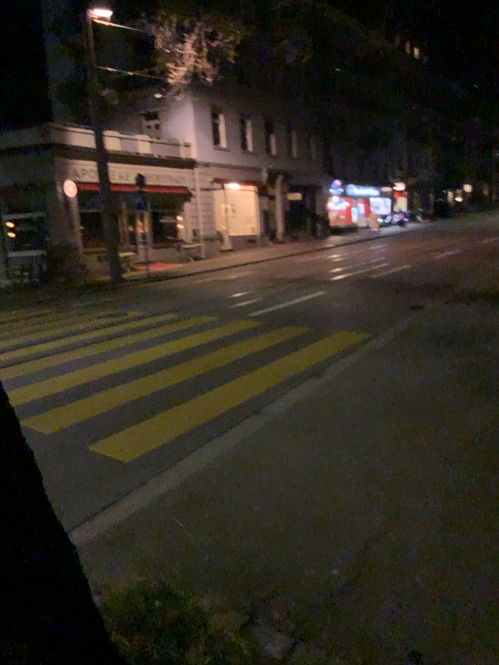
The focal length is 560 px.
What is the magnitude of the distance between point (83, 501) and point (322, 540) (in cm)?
172

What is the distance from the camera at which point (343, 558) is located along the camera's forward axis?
260 centimetres

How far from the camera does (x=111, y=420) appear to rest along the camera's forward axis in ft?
16.3

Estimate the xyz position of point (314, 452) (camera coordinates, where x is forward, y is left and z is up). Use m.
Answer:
(4.07, -0.48, -0.93)

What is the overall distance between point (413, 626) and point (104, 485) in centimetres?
245

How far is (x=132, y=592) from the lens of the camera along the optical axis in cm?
213

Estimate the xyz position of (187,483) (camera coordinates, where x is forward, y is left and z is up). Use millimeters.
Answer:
(3764, 415, -1070)

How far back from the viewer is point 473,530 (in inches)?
110

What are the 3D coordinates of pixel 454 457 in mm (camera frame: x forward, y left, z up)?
(3703, -1375, -880)

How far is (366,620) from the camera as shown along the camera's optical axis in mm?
2148

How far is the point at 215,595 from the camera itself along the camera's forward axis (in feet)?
7.64

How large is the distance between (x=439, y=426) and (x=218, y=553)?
231cm

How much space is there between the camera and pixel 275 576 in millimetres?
2479

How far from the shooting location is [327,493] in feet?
11.1

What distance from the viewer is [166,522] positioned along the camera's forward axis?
10.1 ft
